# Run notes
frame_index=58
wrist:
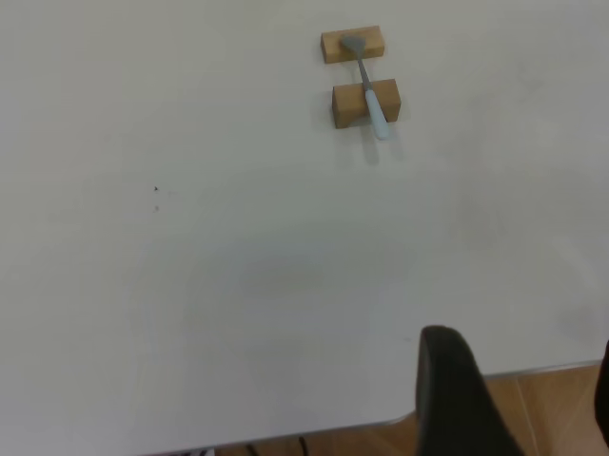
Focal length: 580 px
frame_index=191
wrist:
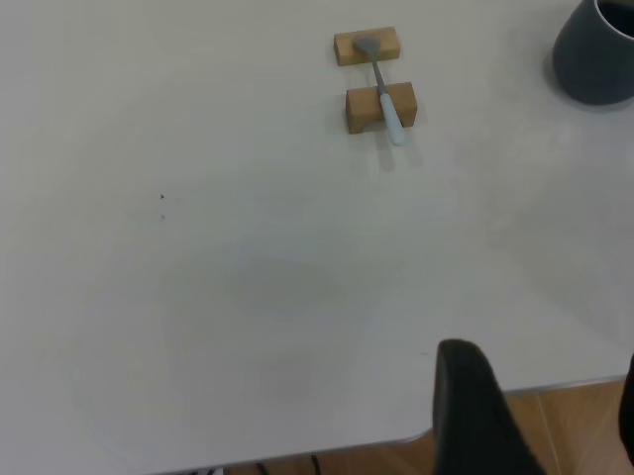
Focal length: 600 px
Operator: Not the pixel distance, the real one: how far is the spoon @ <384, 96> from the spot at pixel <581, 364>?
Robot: 10.8 inches
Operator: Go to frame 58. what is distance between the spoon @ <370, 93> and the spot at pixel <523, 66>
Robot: 7.0 inches
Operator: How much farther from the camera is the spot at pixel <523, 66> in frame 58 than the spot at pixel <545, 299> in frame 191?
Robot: 4.2 inches
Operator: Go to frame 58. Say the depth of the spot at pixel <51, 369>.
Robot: 18.2 inches
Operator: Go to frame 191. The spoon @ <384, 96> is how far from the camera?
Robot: 21.3 inches
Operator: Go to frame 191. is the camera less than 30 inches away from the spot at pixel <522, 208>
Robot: yes
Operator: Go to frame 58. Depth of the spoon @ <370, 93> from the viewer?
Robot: 21.3 inches
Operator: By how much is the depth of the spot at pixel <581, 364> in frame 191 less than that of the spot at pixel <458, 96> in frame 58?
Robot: 4.6 inches
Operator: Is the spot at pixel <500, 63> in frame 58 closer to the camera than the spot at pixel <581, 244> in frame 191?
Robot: no
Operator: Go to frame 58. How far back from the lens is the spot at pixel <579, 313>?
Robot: 19.0 inches
